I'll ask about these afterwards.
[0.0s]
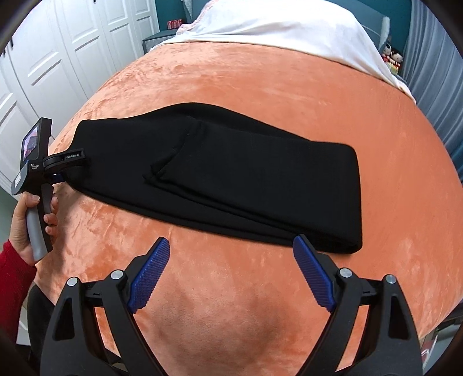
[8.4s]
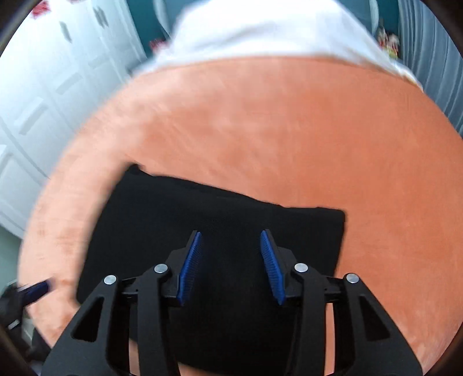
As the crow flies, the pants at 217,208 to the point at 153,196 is 8.1 cm.
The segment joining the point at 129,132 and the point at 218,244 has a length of 38.5 cm.
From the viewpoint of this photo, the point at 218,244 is 15.3 cm away.
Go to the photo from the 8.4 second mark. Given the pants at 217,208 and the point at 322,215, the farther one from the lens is the pants at 217,208.
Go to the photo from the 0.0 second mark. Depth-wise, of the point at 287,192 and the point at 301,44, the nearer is the point at 287,192.
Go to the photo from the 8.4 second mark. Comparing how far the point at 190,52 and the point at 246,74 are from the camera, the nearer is the point at 246,74.
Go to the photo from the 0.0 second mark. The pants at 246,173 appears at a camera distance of 24.3 cm.
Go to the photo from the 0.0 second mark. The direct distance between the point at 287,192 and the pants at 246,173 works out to 6.2 cm.
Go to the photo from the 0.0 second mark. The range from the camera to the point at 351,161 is 25.4 cm.
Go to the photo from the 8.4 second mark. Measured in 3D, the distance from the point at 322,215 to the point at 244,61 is 65.5 cm.
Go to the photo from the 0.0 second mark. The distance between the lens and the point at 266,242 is 20.3 cm.
